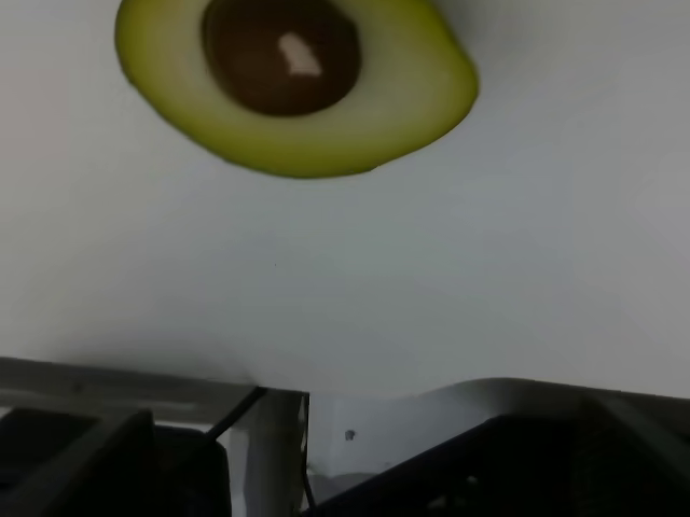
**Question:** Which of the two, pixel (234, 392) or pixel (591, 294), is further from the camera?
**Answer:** pixel (234, 392)

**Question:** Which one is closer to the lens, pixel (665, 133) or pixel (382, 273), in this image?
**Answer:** pixel (665, 133)

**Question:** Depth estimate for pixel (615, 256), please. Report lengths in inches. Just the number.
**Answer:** 9.6

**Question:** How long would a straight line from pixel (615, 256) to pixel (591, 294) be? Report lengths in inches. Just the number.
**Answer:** 0.8

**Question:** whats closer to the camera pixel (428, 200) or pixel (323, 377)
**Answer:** pixel (428, 200)

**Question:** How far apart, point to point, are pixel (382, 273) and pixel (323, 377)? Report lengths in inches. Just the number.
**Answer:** 2.7

